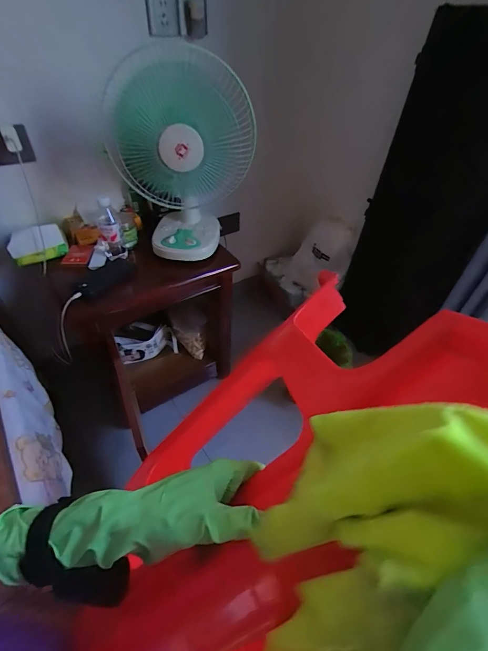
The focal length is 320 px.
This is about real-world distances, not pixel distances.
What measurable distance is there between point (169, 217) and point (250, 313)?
0.79m

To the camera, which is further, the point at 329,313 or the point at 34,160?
the point at 34,160

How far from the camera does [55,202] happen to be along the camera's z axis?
1040mm

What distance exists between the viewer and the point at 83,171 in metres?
0.92

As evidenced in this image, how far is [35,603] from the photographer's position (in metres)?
0.36

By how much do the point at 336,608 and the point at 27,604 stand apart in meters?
0.37

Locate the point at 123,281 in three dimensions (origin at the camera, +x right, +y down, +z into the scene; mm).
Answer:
(-318, -116, 859)

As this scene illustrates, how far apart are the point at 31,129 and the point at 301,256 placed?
3.381 feet

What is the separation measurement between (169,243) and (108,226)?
0.16 m

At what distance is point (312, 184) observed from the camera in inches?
63.16

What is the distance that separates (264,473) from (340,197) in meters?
1.76

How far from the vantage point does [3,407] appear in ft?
2.08

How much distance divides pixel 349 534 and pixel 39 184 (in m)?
1.16

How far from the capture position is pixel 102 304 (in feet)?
2.72

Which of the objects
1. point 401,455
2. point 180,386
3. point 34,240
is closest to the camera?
point 401,455

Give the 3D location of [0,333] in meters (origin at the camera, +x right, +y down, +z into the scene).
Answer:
(-0.625, 0.020, 0.833)

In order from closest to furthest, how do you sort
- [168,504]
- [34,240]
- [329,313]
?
[168,504], [329,313], [34,240]

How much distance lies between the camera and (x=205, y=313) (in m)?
1.12

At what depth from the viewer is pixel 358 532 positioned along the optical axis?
18.9 cm

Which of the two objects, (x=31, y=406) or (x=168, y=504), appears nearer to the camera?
(x=168, y=504)

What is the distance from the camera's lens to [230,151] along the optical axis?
73.6 cm

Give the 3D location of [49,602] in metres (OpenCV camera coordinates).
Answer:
(-0.220, 0.312, 0.367)
